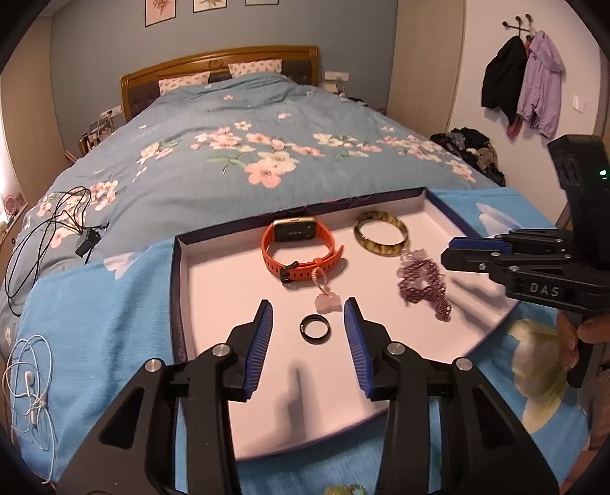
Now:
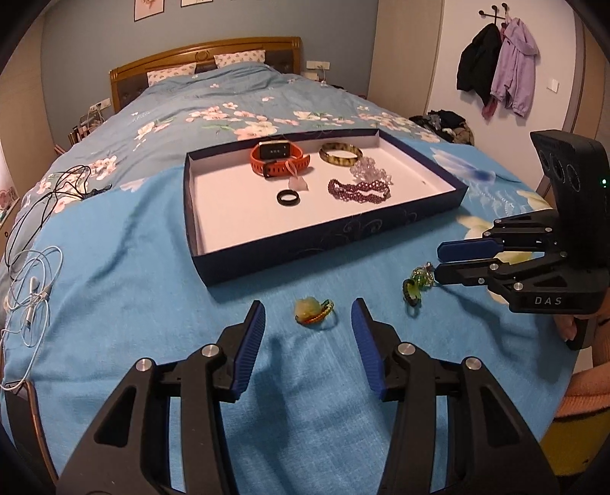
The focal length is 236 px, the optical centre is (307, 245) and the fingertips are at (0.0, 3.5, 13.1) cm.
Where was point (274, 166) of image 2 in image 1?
[296, 271]
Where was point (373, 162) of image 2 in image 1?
[424, 256]
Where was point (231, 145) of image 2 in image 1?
[236, 223]
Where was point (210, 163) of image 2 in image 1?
[209, 247]
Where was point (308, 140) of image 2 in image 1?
[339, 211]
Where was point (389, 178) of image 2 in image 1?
[442, 279]
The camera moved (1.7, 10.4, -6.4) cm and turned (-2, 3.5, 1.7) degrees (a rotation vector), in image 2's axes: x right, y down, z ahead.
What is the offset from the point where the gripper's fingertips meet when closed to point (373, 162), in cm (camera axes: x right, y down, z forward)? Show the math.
Same point in image 1: (424, 256)
Lens distortion: too large to triangulate
Depth by eye ≈ 27.2 cm
Right of the camera ≈ 8.2 cm
Down from the camera ≈ -10.3 cm
Offset = (right, down, depth) − fingertips = (8.2, -10.3, 27.2) − (0.0, 3.5, 13.1) = (8.2, -13.8, 14.1) cm
Is that point where the fingertips would close? no
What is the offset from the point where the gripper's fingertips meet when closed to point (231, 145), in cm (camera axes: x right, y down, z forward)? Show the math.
Same point in image 1: (236, 223)
Lens distortion: too large to triangulate
Depth by eye ≈ 27.1 cm
Right of the camera ≈ -9.7 cm
Down from the camera ≈ -12.8 cm
Offset = (right, down, depth) − fingertips = (-9.7, -12.8, 27.1) − (0.0, 3.5, 13.1) = (-9.7, -16.3, 14.0) cm
Is that point where the fingertips would close? no
